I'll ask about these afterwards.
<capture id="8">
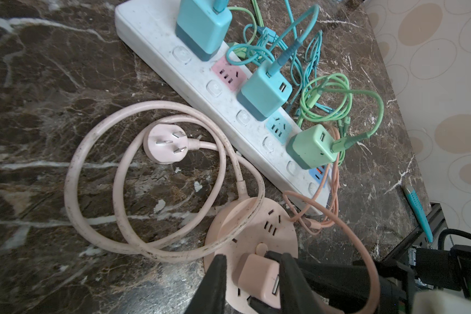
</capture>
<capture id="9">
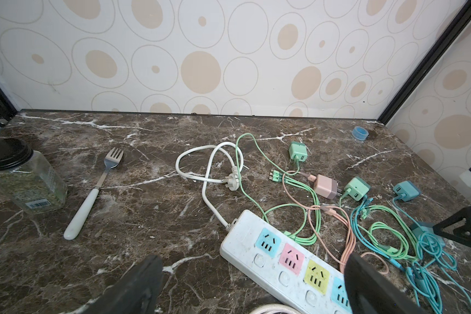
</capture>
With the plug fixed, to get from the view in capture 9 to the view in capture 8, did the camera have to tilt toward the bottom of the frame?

Yes

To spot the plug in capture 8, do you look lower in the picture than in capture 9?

No

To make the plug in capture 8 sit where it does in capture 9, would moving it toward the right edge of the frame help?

Yes

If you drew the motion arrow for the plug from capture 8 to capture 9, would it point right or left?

Right

